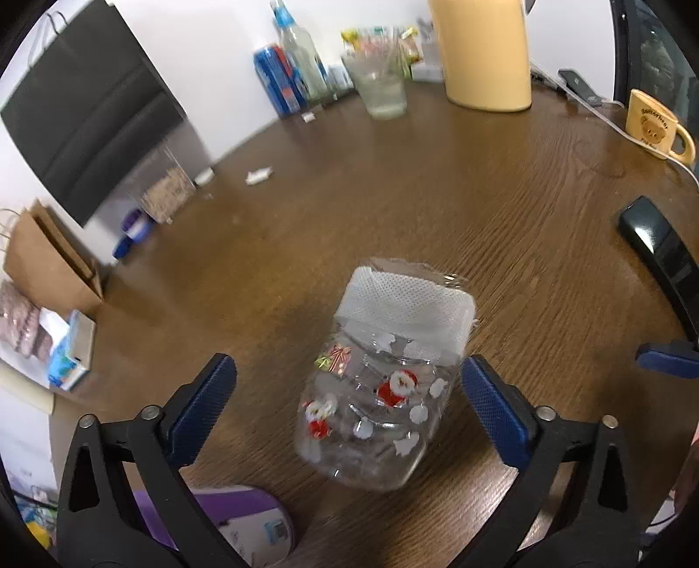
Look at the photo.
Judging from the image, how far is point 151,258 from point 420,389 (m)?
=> around 0.424 metres
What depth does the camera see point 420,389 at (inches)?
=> around 3.5 inches
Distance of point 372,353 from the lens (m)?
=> around 0.099 metres
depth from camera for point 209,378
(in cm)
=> around 8.5 centimetres
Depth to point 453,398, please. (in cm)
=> around 13.2 centimetres
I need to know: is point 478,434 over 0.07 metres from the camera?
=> yes
